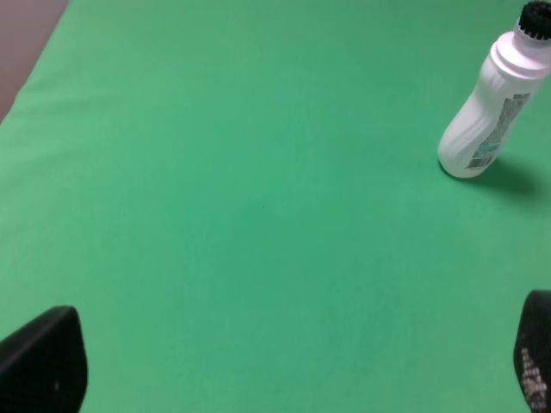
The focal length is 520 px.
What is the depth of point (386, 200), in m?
0.414
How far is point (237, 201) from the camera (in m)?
0.405
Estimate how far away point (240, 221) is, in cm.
39.6
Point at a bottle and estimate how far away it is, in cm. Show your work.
Location: (492, 107)
Edges: (479, 75), (526, 105)
Size in pixels = √((526 − 479)² + (105 − 75)²) = 56 px
Actual size ≈ 3.7 cm
Depth = focal length × actual size / size in pixels = 520 × 3.7 / 56 = 34.4 cm
